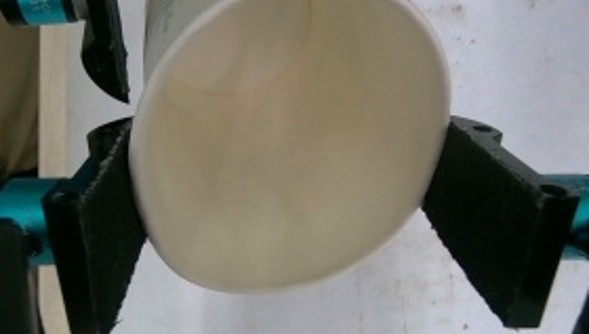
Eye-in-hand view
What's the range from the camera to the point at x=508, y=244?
3.1 in

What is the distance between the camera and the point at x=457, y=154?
3.6 in

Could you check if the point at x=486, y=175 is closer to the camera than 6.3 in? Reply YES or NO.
YES

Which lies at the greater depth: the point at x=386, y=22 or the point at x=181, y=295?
the point at x=181, y=295

